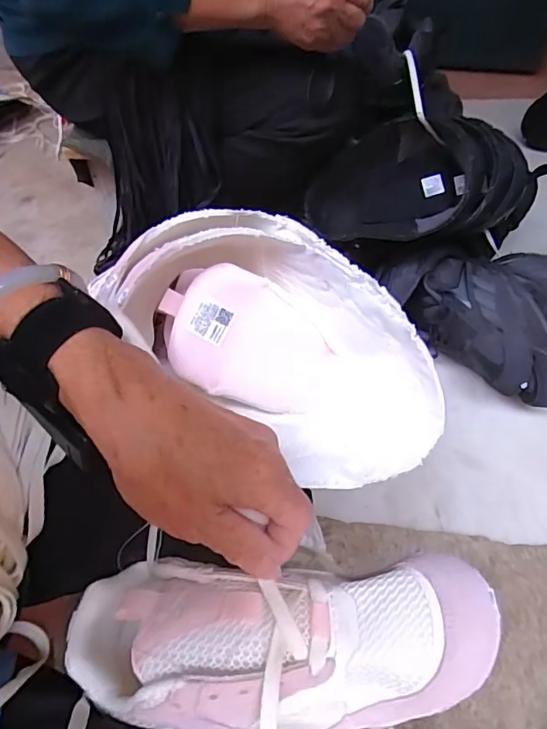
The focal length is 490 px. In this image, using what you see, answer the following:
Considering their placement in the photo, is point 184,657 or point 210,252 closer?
point 184,657

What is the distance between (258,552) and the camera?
0.790 ft

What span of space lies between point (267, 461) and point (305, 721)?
0.131 metres

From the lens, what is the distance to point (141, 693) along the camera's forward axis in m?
0.247

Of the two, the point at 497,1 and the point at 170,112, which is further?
the point at 497,1

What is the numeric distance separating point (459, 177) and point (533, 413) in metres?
0.348

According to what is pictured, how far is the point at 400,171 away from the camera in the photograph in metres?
0.663

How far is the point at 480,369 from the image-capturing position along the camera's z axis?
2.193 feet

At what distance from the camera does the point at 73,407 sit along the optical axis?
0.210 m

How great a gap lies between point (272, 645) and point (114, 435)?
0.423 ft

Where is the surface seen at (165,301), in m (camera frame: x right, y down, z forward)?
(-0.070, -0.042, 0.318)

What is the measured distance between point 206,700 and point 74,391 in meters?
0.157

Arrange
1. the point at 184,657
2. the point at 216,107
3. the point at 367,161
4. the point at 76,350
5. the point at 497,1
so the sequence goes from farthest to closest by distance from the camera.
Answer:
the point at 497,1 → the point at 367,161 → the point at 216,107 → the point at 184,657 → the point at 76,350

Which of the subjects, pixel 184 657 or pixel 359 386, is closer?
pixel 184 657

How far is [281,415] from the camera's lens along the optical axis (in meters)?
0.310

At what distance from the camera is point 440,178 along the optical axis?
25.76 inches

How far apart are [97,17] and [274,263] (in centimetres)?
41.9

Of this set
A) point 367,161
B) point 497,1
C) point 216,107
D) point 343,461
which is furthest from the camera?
point 497,1

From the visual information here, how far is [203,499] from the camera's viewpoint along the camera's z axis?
0.715 feet

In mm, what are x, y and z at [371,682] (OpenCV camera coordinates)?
(46, 149, 239)

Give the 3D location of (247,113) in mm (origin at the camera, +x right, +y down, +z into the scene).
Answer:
(-33, -316, 600)

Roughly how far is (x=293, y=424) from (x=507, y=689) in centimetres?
44.6

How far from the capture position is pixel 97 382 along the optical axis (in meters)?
0.208
